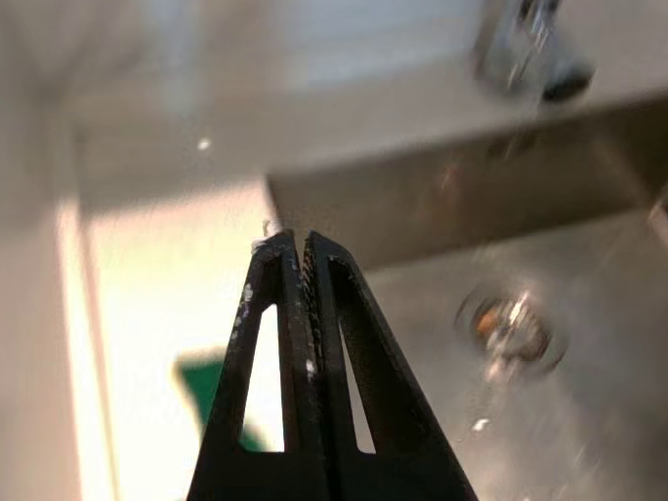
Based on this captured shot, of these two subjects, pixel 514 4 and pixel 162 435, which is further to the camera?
pixel 514 4

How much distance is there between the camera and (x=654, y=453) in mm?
650

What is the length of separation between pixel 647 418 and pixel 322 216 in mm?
385

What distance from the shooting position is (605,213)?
766 millimetres

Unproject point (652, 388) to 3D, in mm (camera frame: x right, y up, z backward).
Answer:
(324, -143, -689)

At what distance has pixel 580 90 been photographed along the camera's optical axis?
0.563 metres

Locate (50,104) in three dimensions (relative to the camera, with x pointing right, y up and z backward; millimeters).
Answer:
(-244, 126, -525)

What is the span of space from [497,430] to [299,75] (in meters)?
0.400

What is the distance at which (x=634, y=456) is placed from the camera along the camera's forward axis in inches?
25.51

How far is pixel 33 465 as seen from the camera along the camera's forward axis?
1.022 ft

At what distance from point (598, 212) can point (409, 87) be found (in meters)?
0.291

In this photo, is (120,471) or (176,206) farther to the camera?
(176,206)

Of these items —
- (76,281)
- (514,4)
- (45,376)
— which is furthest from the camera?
(514,4)

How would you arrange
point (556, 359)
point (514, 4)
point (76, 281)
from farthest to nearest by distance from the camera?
point (556, 359) > point (514, 4) > point (76, 281)

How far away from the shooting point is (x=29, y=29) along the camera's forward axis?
0.478 metres

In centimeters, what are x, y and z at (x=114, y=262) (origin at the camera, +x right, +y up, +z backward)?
(-16.5, -0.9, -46.2)

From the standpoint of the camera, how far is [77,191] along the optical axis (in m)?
0.497

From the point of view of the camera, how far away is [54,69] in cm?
50.9

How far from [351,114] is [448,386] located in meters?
0.301

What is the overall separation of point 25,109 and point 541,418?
22.14 inches

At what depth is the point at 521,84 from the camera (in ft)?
2.005

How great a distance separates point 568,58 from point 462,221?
0.192 meters

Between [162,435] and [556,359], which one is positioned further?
[556,359]
